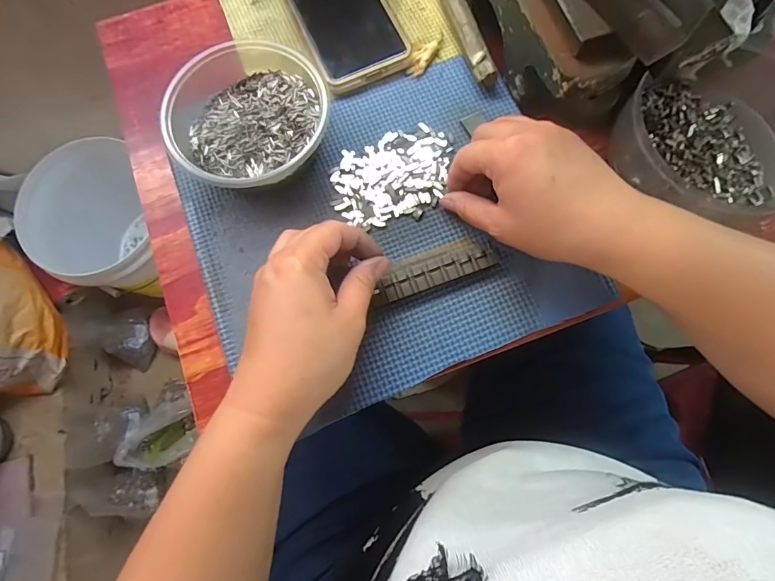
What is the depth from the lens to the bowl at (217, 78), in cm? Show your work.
Opposite edges: (159, 114), (328, 113)
True size across the line of sight ≈ 12.4 cm
Apparent size = √((328 - 159)² + (114 - 113)²) = 169 px
Focal length ≈ 420 px
Depth = focal length × true size / apparent size = 420 × 12.4 / 169 = 30.8 cm
